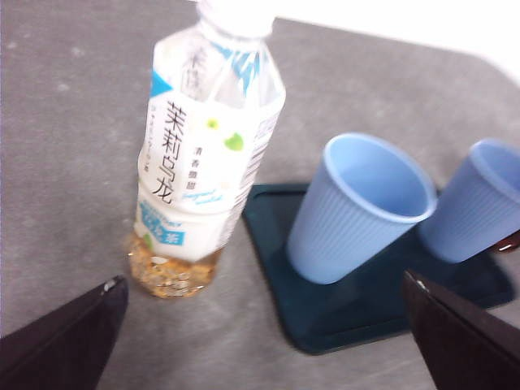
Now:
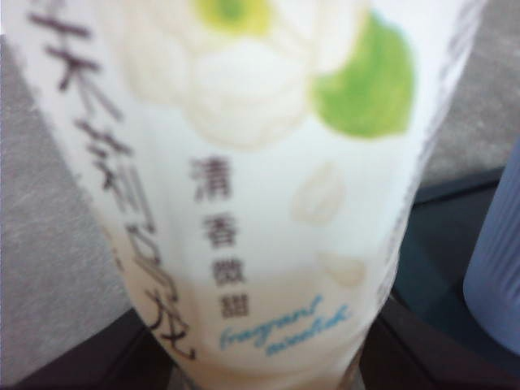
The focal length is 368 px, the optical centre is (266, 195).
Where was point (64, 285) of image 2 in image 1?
[39, 188]
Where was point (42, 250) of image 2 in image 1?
[21, 161]
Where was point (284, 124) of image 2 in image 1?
[216, 147]
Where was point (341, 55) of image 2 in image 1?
[231, 137]
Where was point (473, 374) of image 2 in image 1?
on the gripper
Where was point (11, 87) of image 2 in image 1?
out of view
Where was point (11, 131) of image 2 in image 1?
out of view
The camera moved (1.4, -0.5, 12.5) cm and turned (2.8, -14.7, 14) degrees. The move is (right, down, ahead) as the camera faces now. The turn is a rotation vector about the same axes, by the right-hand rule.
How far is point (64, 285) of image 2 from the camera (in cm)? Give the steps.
Match in image 1: (39, 188)
Lens distortion: small
Without the rotation = (39, 188) rotated by (-2.8, 14.7, -14) degrees = (159, 244)
Disparity in x = 159 - 64 = 95 px
Pixels from centre = 159 - 266 = -107 px
Depth = (focal length * move right - pixels from centre * move ahead) / disparity = (368 * 1.4 - (-107) * 12.5) / 95 = (515.2 - (-1337.5)) / 95 = 1852.7 / 95 = 19.5 cm
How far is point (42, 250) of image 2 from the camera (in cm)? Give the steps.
Match in image 1: (21, 161)
Lens distortion: small
Without the rotation = (21, 161) rotated by (-2.8, 14.7, -14) degrees = (140, 224)
Disparity in x = 140 - 42 = 98 px
Pixels from centre = 140 - 266 = -126 px
Depth = (focal length * move right - pixels from centre * move ahead) / disparity = (368 * 1.4 - (-126) * 12.5) / 98 = (515.2 - (-1575)) / 98 = 2090.2 / 98 = 21.3 cm
